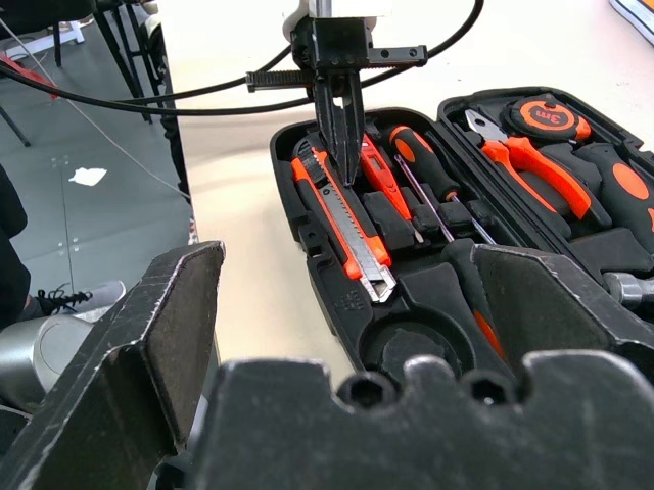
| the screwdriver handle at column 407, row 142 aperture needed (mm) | 21 |
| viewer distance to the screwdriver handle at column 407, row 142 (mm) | 323 |
